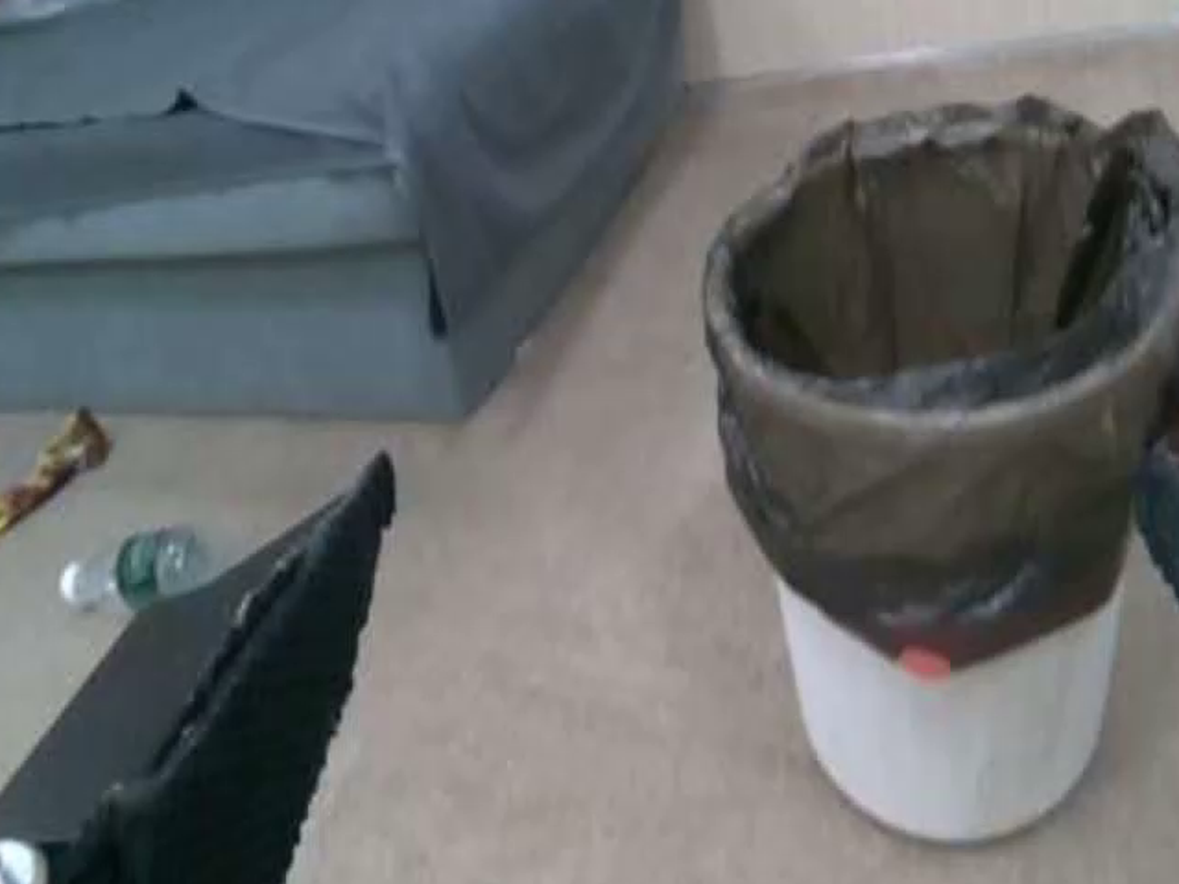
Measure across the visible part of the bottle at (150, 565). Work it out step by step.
Physical size: about 15.2 cm
Opposite edges: (65, 600), (202, 545)
Apparent size = sqrt((202 - 65)^2 + (600 - 545)^2) = 148 px
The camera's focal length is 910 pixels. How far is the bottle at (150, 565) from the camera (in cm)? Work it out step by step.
Depth = focal length * physical size / apparent size = 910 * 15.2 / 148 = 93.5 cm
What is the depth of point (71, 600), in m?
0.92
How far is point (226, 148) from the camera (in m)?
0.91
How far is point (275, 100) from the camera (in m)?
0.88
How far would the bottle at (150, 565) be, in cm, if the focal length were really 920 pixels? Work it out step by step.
Depth = focal length * physical size / apparent size = 920 * 15.2 / 148 = 94.5 cm
